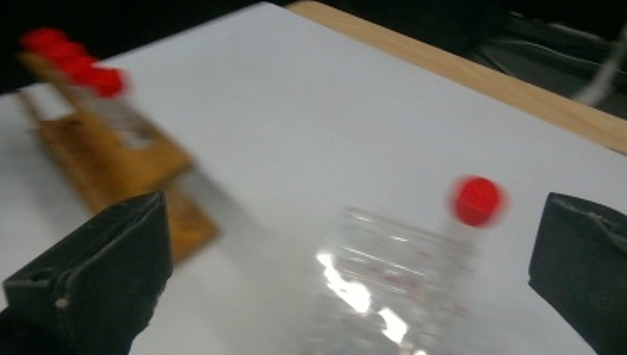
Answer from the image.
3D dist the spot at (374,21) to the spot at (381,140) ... 127.2 centimetres.
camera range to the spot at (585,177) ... 33.8 centimetres.
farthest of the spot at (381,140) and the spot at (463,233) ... The spot at (381,140).
